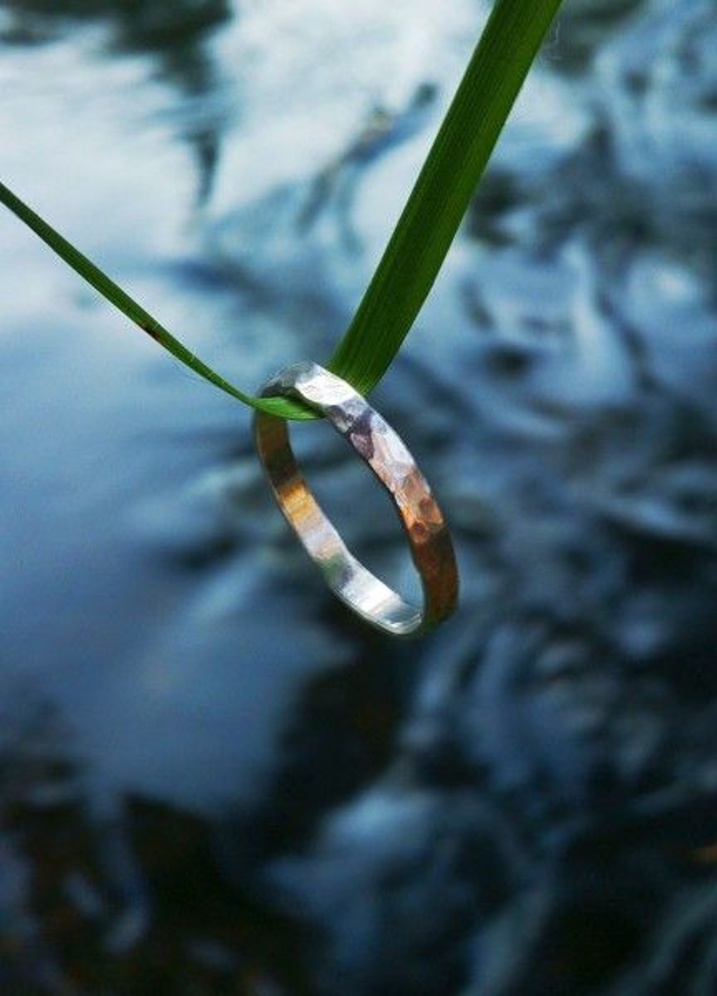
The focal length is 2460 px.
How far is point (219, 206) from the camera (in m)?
0.243
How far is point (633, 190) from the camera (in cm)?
24.7
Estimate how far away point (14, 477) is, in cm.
20.7
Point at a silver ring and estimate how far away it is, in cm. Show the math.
Pixel: (387, 475)
Edges: (284, 372), (430, 628)
Apparent size = √((430 − 284)² + (628 − 372)²) = 295 px
Actual size ≈ 2.0 cm
Distance from the camera = focal length × actual size ÷ apparent size = 2460 × 2.0 ÷ 295 = 16.7 cm
